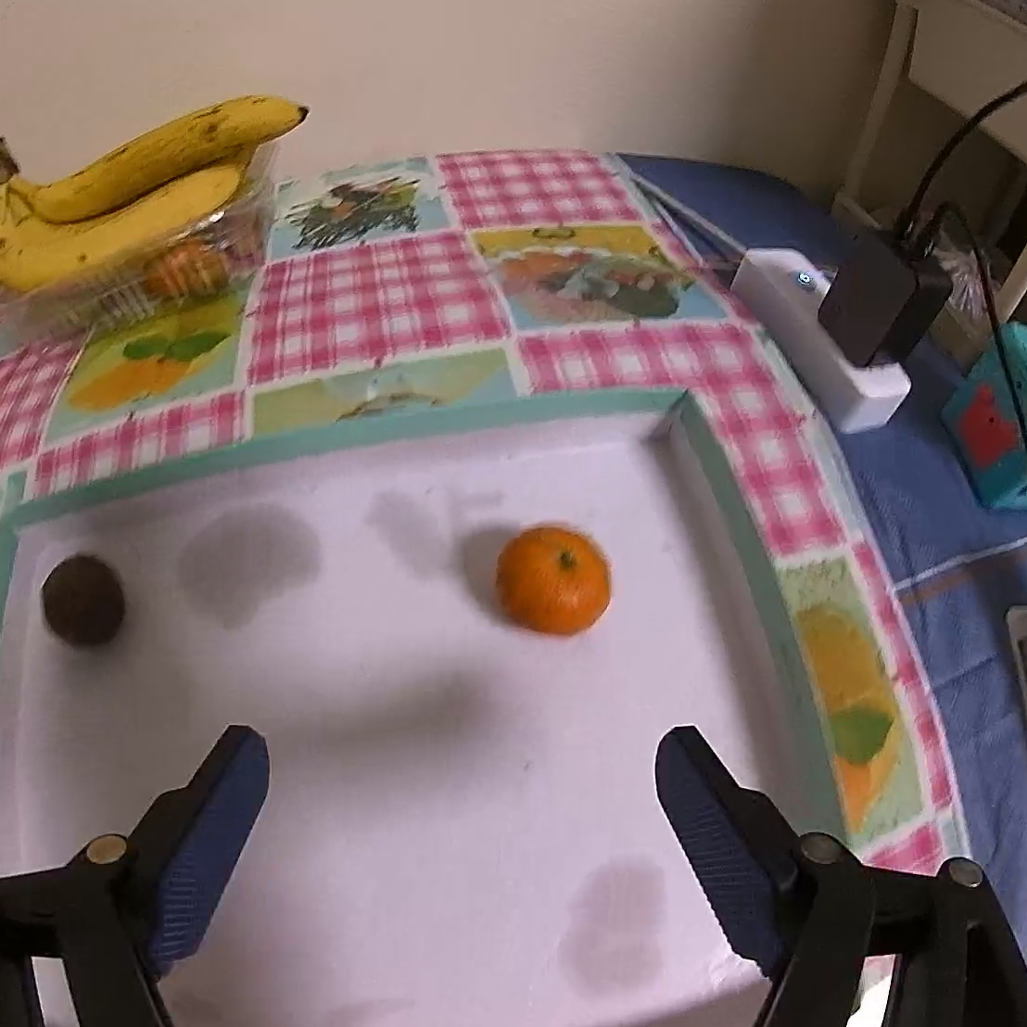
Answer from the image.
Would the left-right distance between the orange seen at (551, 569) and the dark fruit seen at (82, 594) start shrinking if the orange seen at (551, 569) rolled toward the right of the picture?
No
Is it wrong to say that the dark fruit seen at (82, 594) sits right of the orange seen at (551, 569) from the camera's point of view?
Yes
